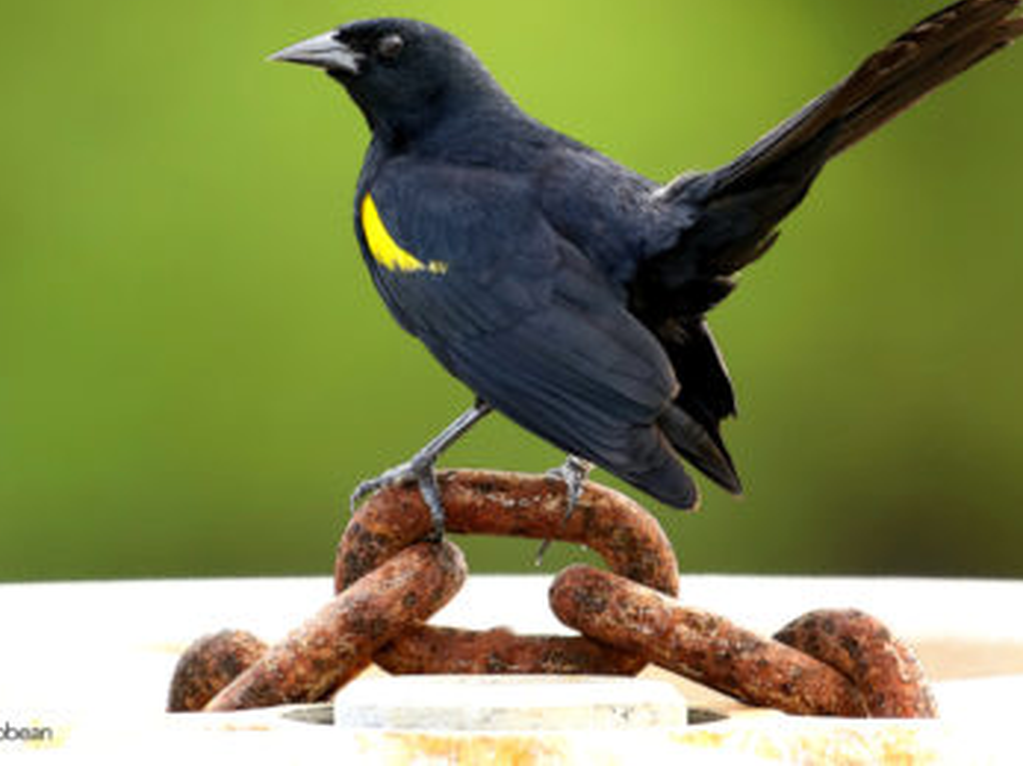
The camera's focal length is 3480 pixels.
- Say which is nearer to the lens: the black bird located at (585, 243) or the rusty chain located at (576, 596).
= rusty chain
